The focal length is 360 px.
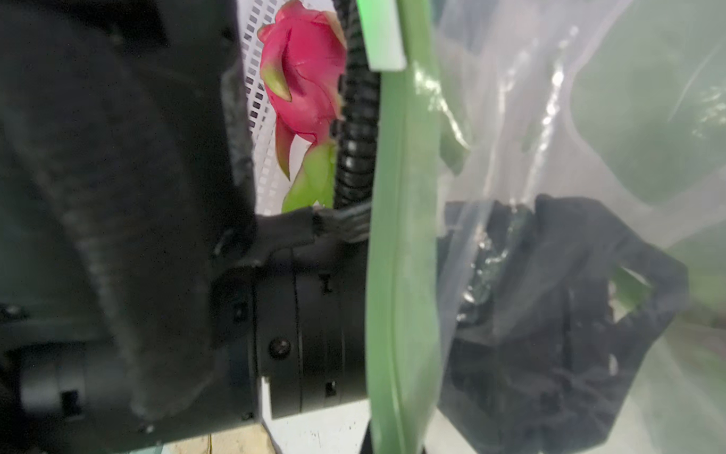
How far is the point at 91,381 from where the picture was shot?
8.6 centimetres

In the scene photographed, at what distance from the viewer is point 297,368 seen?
0.318 feet

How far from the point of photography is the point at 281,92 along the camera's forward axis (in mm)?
296

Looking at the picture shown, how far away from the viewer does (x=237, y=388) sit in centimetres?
9.3

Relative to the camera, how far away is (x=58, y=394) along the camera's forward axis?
8.6 centimetres

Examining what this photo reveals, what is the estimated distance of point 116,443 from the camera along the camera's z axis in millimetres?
90

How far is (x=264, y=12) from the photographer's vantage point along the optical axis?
414 mm

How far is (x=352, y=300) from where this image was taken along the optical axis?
101 millimetres
